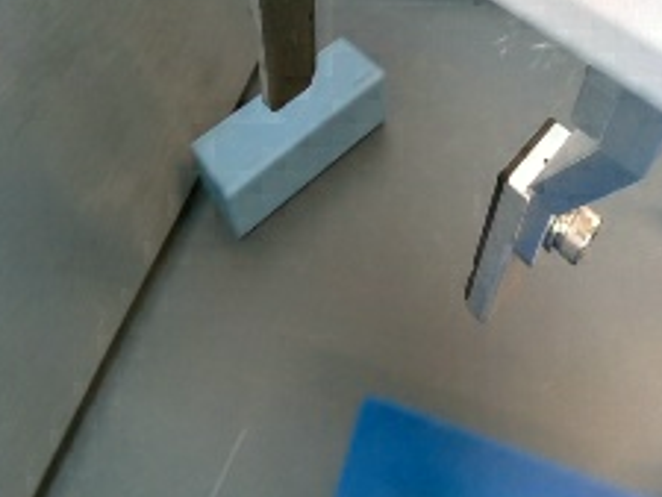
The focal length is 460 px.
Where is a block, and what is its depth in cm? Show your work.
Pixel: (257, 160)
Edge pixels: (212, 193), (379, 68)
Size in the image = √((379 − 212)² + (193 − 68)²) = 209 px
True size ≈ 10.3 cm
Depth = focal length × true size ÷ size in the image = 460 × 10.3 ÷ 209 = 22.7 cm
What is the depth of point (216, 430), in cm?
19.1
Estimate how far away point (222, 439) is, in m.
0.19
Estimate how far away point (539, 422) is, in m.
0.18
